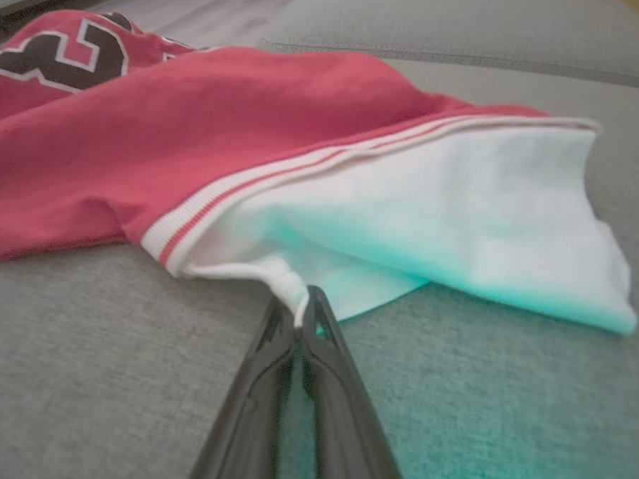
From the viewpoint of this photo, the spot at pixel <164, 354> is 0.092 meters away.
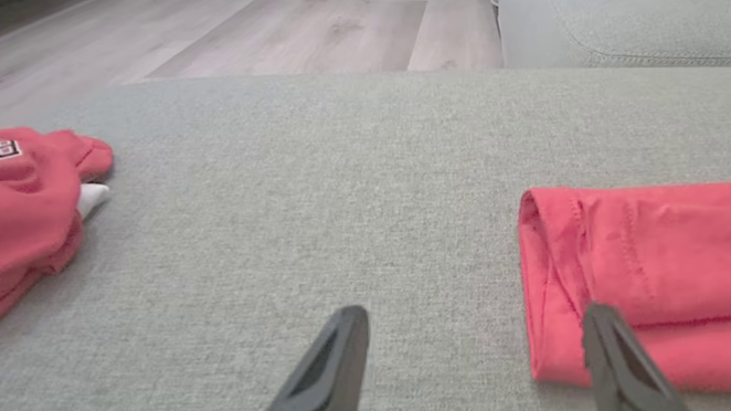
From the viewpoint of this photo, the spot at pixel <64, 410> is 0.173 meters away.
